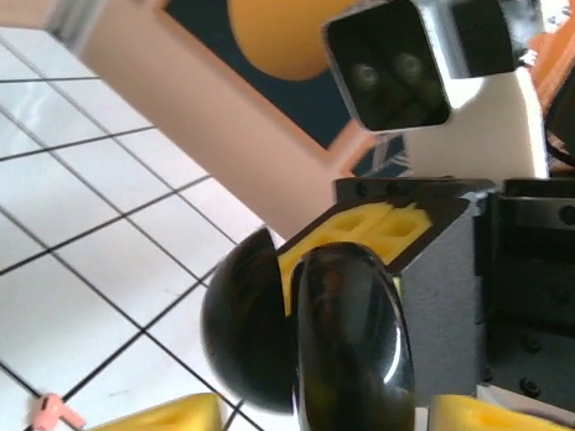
Seen from the camera, the pink earbud located at x=56, y=410 lies at a depth of 12 inches.
In the real scene, the pink earbud located at x=56, y=410 and the open black charging case located at x=343, y=361 are separated by 11 inches, point to point.
Out of pixel x=382, y=19 and the open black charging case located at x=343, y=361, the one further from the camera is pixel x=382, y=19.
The z-distance from the camera to pixel x=171, y=219 is 21 inches.
The camera sees pixel x=324, y=312 at a depth of 3 inches.
Looking at pixel x=404, y=237 and pixel x=107, y=188, the camera sits closer to pixel x=404, y=237.
Checking pixel x=203, y=89 against pixel x=491, y=195, the farther from the camera turns out to be pixel x=203, y=89.
